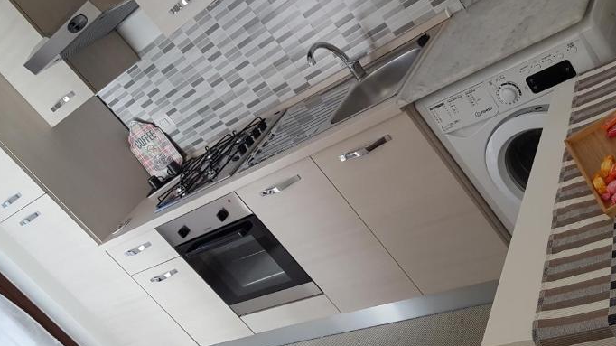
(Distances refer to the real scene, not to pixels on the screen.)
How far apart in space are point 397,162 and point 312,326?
1.27 m

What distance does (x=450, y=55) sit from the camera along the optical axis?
2.26 meters

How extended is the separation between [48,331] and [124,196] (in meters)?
1.39

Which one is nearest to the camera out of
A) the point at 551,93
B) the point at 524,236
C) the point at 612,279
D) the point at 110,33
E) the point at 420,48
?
the point at 612,279

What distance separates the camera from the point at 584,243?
3.64 ft

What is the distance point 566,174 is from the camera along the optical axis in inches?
52.0

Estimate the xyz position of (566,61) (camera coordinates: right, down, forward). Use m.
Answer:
(0.75, -0.32, 1.94)

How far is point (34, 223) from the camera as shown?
360 cm

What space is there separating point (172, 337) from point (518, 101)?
255 cm

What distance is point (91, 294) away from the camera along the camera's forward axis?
391 cm

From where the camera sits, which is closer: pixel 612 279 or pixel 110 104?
pixel 612 279

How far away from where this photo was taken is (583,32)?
6.14 feet

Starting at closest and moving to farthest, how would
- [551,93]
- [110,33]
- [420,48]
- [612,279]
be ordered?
[612,279] < [551,93] < [420,48] < [110,33]

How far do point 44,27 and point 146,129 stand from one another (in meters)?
0.89

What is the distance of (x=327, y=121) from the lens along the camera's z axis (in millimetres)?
2610

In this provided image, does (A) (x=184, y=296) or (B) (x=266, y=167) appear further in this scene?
(A) (x=184, y=296)

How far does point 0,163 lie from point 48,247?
0.58 metres

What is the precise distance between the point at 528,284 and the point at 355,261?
175 cm

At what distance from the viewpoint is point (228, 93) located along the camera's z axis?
134 inches

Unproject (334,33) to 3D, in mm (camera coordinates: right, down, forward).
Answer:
(116, -605, 2957)

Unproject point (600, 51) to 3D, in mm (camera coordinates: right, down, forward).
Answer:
(830, -344, 1900)

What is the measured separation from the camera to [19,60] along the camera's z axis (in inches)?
120
